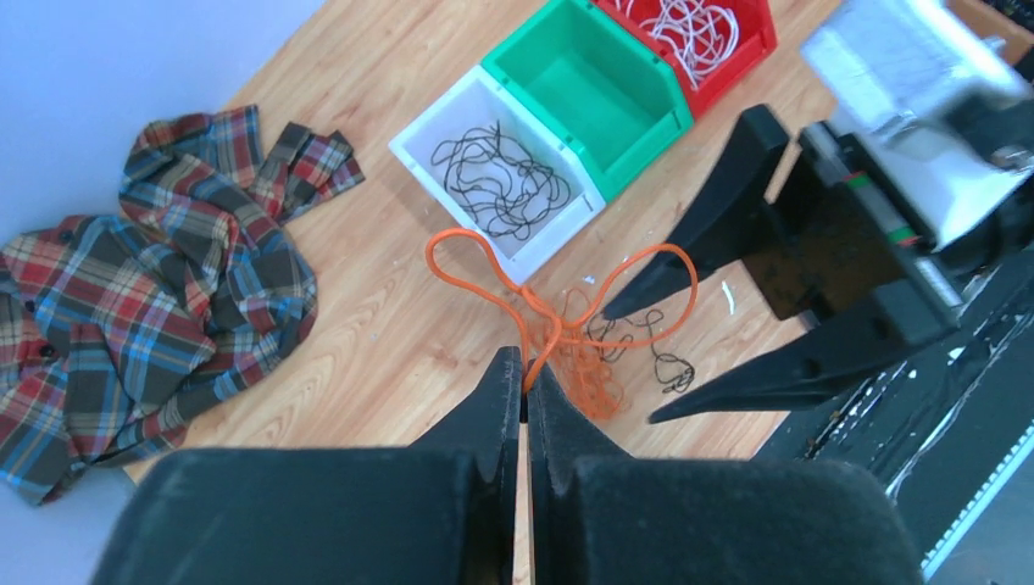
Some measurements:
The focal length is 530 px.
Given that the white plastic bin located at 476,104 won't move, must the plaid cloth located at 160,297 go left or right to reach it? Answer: Right.
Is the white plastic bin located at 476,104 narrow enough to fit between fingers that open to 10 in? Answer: Yes.
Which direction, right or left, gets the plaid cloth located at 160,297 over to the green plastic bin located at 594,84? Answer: Right.
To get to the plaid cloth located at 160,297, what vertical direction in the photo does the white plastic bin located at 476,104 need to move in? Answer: Down.
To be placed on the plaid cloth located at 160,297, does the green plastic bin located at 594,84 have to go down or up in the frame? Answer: Down.
